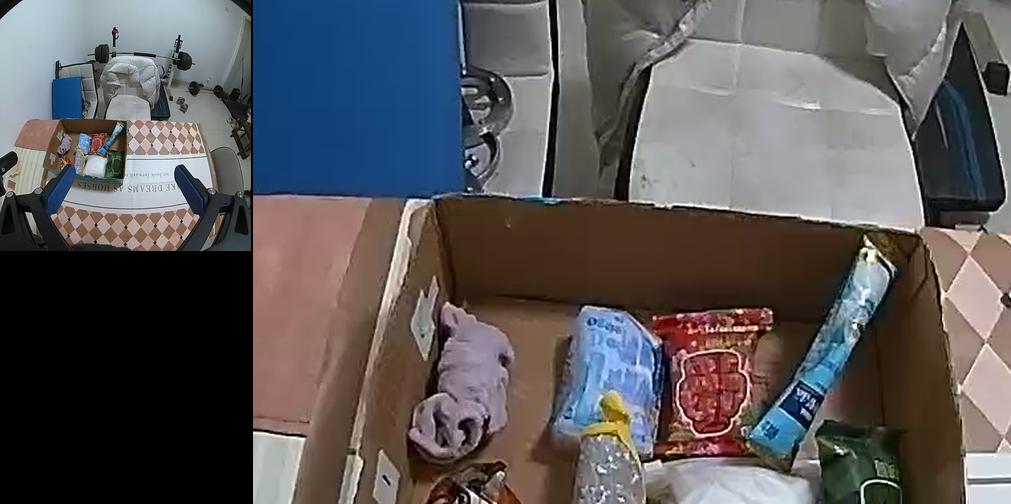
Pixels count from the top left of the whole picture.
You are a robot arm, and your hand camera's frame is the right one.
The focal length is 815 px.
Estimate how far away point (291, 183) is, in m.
1.010
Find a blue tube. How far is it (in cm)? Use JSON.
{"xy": [834, 346], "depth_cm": 49.6}
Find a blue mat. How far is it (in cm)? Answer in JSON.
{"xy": [350, 48], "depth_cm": 99.6}
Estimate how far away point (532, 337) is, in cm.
58.5
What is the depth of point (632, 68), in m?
1.262
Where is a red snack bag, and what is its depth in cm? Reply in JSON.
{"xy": [711, 379], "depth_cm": 53.4}
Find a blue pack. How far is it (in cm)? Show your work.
Pixel: (605, 373)
Opposite edges: (564, 369), (661, 389)
Size in the image = sqrt((661 - 564)**2 + (389 - 369)**2) = 99 px
Actual size ~ 6.7 cm
Distance = focal length * actual size / size in the image = 815 * 6.7 / 99 = 55.2 cm
